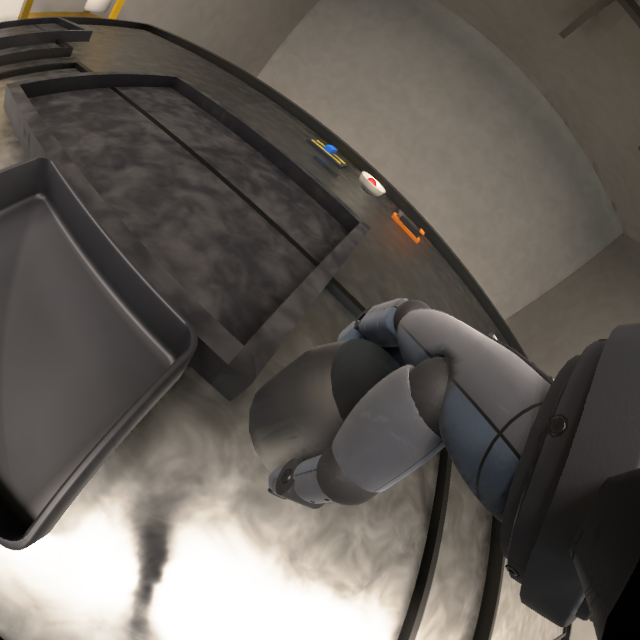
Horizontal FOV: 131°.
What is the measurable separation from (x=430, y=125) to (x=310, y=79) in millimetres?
3143

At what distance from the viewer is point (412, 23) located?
11.521 feet

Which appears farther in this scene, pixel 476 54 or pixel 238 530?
pixel 476 54

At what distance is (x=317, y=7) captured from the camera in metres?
3.79

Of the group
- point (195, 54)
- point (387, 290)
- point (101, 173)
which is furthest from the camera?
point (195, 54)

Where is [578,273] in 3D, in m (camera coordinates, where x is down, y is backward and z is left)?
(-1.206, -5.001, -6.705)

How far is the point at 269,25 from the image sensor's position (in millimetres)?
3777

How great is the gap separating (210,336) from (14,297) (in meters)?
0.20

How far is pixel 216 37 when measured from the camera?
10.730 feet

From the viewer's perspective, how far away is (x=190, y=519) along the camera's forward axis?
0.17 m

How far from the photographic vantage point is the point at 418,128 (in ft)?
16.67

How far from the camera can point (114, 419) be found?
0.559 ft

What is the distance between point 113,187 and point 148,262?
0.545ft

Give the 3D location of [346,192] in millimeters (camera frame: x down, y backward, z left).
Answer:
(-418, -852, -87)

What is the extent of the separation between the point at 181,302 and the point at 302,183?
17.78 inches

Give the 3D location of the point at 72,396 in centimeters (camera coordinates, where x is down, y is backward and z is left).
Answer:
(6.0, -15.4, 19.5)

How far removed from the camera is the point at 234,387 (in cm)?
23.2

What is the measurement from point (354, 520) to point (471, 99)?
23.866ft

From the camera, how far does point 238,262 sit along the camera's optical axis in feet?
1.09

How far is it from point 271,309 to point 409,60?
728.7 cm

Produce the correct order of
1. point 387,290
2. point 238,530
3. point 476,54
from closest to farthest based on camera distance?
1. point 238,530
2. point 387,290
3. point 476,54

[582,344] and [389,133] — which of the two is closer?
[582,344]

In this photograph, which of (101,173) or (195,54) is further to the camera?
(195,54)
